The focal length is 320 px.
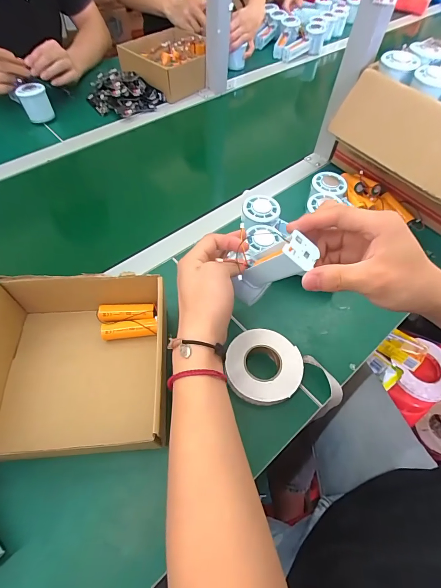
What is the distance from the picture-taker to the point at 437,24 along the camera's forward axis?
153.7 centimetres

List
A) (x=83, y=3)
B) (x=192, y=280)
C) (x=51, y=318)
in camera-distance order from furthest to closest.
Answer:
(x=83, y=3) > (x=51, y=318) > (x=192, y=280)

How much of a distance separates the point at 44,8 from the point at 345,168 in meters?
0.876

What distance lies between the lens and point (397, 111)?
1.571ft

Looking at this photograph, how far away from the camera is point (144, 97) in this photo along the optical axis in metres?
0.740

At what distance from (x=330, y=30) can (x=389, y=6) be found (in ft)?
2.288

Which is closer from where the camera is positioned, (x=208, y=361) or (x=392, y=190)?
(x=208, y=361)

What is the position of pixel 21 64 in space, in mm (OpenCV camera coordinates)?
(-418, -482, 668)

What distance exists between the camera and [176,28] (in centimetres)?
85.6

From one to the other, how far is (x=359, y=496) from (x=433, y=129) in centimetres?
53.2

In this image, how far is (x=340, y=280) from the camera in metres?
0.265

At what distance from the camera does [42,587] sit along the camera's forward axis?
0.928 feet

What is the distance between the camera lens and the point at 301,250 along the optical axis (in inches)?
10.77

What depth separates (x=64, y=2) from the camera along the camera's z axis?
83.4 centimetres

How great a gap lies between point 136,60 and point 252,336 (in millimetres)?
741

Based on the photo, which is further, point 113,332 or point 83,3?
point 83,3

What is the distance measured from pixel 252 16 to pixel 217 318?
0.957 m

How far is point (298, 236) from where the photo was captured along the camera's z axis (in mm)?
273

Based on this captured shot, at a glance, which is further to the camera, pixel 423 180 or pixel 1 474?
pixel 423 180

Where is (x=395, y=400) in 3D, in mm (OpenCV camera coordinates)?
(392, 238, 712)

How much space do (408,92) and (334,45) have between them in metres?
0.704

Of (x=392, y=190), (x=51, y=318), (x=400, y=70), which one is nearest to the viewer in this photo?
(x=51, y=318)

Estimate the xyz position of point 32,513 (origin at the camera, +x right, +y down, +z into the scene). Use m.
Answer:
(-0.186, 0.217, 0.313)
